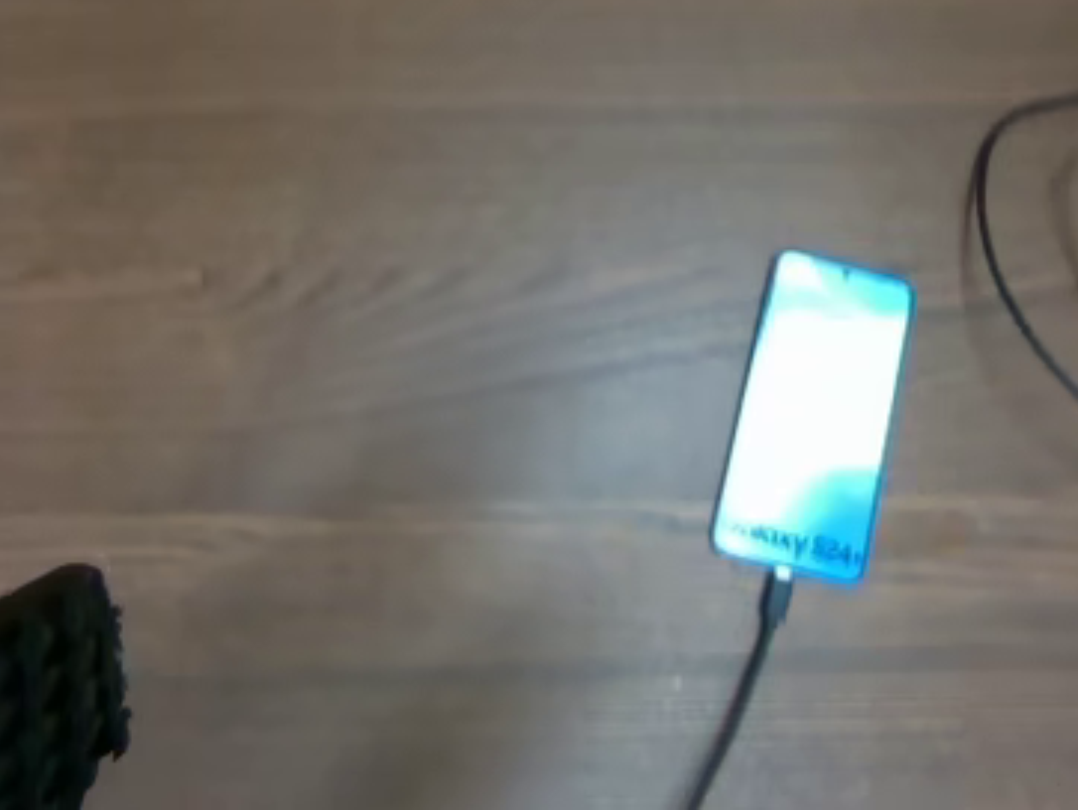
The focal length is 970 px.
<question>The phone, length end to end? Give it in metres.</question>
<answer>0.157 m.</answer>
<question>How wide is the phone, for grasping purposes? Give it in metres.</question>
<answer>0.075 m.</answer>
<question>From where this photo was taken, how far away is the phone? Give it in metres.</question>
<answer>0.472 m.</answer>
